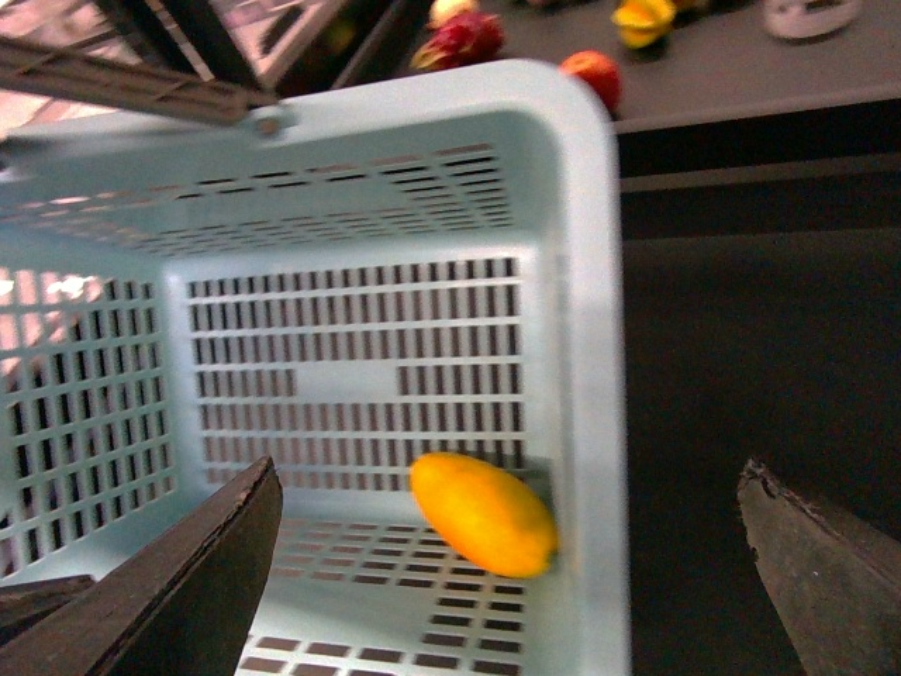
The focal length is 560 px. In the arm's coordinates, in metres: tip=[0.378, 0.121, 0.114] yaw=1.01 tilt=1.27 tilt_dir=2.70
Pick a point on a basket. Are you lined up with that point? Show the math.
Basket: at (352, 282)
Spot straight below the gripper: (609, 653)
Offset right in the image ≈ -0.140 m
Offset up in the image ≈ 0.252 m
Image right, in the arm's axes = (cos(yaw), sin(yaw)) = (cos(1.01), sin(1.01)) = (0.532, 0.847)
Image up, in the arm's axes = (-sin(yaw), cos(yaw)) = (-0.847, 0.532)
Move = offset right × image right + offset up × image up = -0.140 × (0.532, 0.847) + 0.252 × (-0.847, 0.532) = (-0.288, 0.015) m
Goal = tip + move = (0.378, 0.121) + (-0.288, 0.015) = (0.090, 0.136) m
Length of the move = √((-0.288)² + 0.015²) = 0.288 m
Lined up (within 0.02 m)? 0.288 ≥ 0.02, so no
